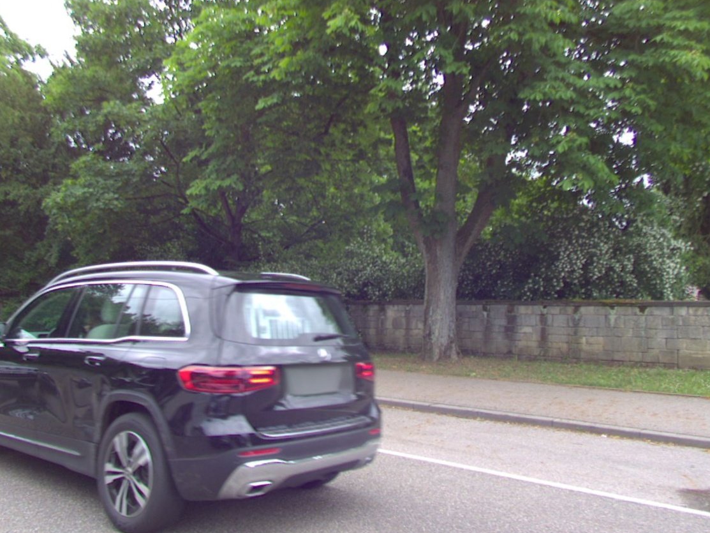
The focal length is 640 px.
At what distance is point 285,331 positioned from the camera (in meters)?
3.76

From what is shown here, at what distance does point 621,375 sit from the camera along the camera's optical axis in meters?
11.8

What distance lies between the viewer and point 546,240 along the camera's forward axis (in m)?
14.8

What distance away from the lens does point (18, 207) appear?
22.7m

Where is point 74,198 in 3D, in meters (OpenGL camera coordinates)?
(-7.16, 1.69, -15.78)

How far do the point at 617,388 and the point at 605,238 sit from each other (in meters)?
4.70

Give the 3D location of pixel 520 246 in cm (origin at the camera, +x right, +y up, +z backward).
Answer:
(369, 42, -1466)

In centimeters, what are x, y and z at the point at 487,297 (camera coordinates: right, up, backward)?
(379, -86, -1865)

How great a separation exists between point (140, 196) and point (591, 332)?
12.5 m

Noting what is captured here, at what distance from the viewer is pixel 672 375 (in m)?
11.9

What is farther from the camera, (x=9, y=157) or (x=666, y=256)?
(x=9, y=157)

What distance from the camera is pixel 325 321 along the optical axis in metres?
3.16

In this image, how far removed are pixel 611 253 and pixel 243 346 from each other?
11.4m

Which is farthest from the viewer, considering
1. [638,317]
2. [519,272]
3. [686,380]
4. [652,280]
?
[519,272]

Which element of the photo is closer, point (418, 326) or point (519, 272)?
point (418, 326)

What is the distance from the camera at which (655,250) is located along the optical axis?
13830 mm

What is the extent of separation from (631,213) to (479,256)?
376 centimetres

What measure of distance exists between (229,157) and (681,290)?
10.4 metres

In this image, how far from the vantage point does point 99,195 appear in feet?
52.7

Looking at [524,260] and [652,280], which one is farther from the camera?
[524,260]

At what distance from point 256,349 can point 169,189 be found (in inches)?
624

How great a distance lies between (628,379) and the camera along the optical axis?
11354 millimetres

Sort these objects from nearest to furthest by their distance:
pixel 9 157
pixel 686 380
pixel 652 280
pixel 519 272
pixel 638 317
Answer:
1. pixel 686 380
2. pixel 638 317
3. pixel 652 280
4. pixel 519 272
5. pixel 9 157
